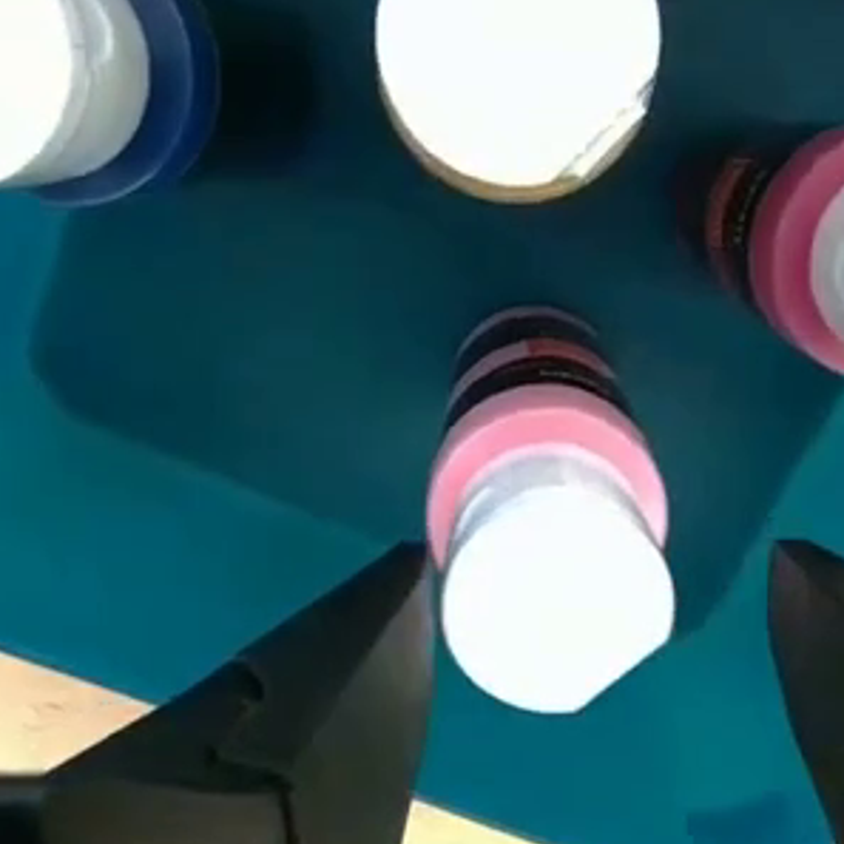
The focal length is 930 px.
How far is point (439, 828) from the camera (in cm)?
24.0
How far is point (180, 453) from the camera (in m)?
0.21
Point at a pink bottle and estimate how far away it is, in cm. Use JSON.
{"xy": [549, 493], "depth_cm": 10.4}
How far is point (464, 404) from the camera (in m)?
0.14
